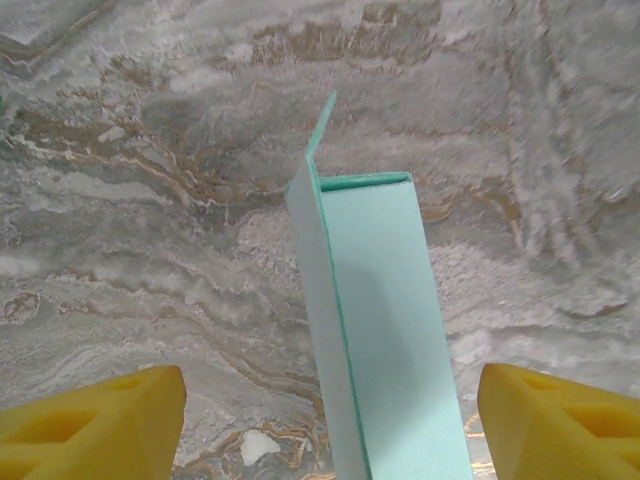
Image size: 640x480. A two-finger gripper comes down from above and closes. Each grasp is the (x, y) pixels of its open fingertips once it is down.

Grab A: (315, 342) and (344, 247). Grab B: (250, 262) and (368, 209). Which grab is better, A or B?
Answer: B

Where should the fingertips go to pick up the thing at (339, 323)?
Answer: [[276, 263], [359, 242]]

